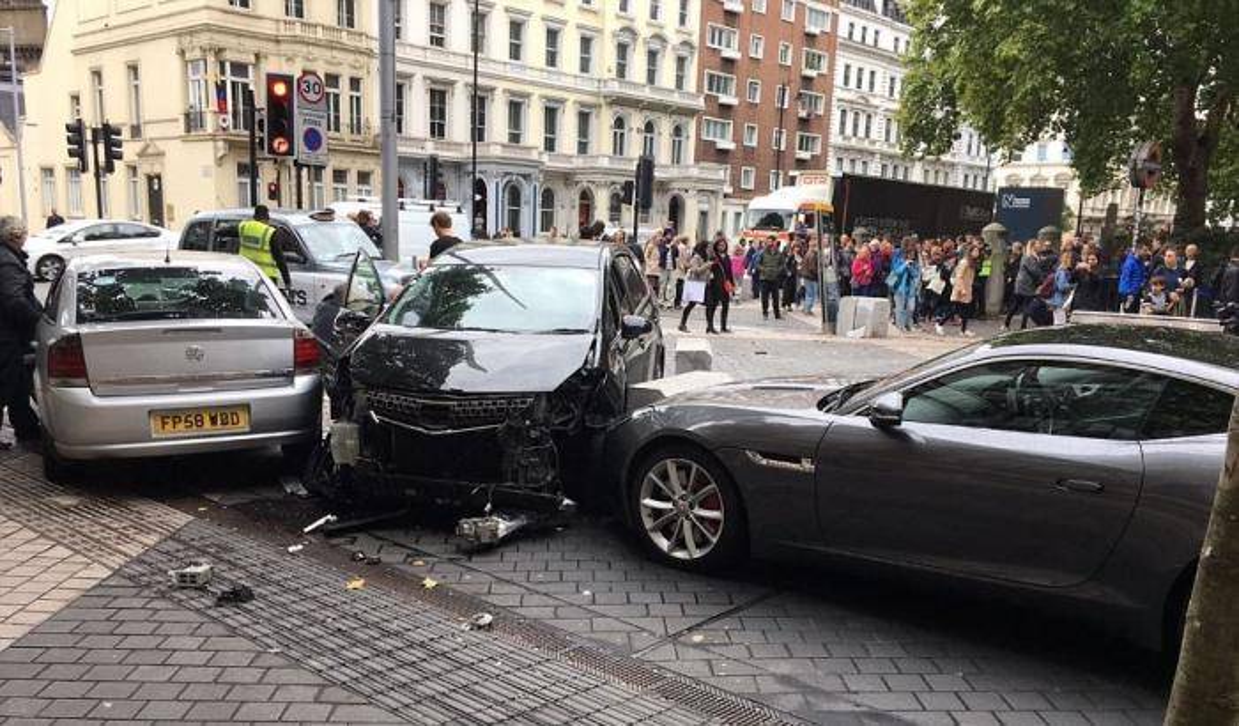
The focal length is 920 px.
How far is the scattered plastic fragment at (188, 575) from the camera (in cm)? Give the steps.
Opposite edges: (168, 575), (214, 571)
Real size ≈ 24.0 cm
Size in pixels = √((214 - 168)² + (575 - 571)²) = 46 px
Distance = focal length · real size / size in pixels = 920 · 24.0 / 46 = 480.0 cm
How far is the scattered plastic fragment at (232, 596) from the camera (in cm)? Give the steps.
Opposite edges: (214, 598), (254, 591)
Real size ≈ 20.3 cm
Size in pixels = √((254 - 214)² + (598 - 591)²) = 41 px
Distance = focal length · real size / size in pixels = 920 · 20.3 / 41 = 455.5 cm
